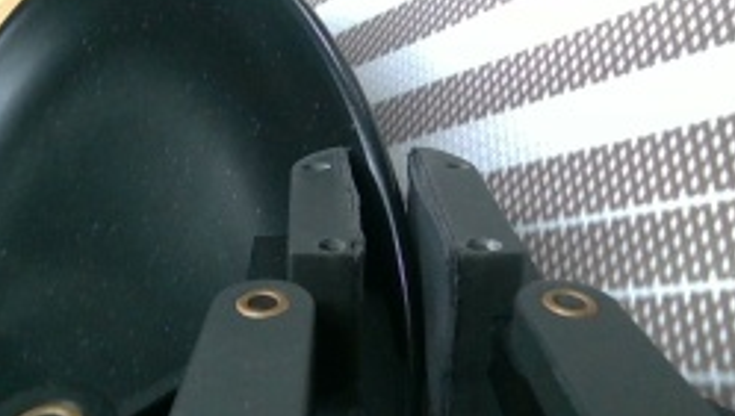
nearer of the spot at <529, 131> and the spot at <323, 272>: spot at <323, 272>
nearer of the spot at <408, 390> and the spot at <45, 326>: spot at <408, 390>
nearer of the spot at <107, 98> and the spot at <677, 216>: spot at <677, 216>
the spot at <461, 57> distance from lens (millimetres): 135
